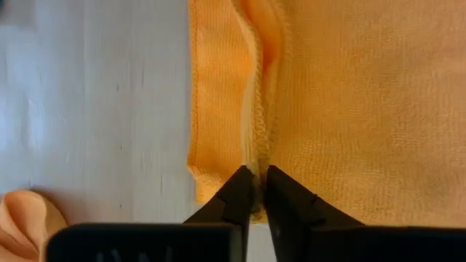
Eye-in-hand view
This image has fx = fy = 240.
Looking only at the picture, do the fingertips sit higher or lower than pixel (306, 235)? higher
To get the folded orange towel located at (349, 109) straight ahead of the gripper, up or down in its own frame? up
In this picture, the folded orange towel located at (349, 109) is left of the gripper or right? right
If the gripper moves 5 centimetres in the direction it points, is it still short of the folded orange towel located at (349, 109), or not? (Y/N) N
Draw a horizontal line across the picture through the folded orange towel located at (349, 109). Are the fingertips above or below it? below
